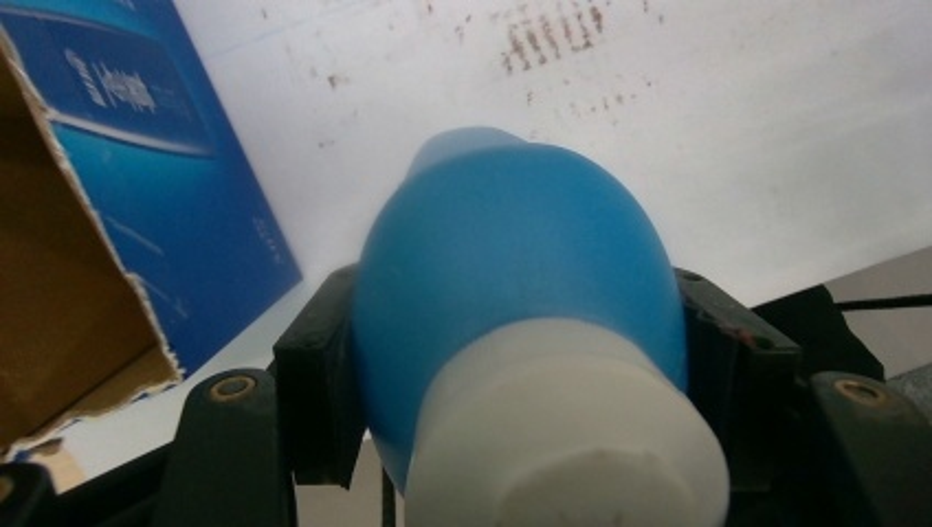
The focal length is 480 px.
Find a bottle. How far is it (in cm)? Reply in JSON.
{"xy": [539, 427], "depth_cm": 5.1}
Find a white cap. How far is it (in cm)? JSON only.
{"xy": [563, 442], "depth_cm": 5.0}
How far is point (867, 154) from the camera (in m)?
0.365
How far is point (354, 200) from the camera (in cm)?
33.9
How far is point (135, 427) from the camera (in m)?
0.369
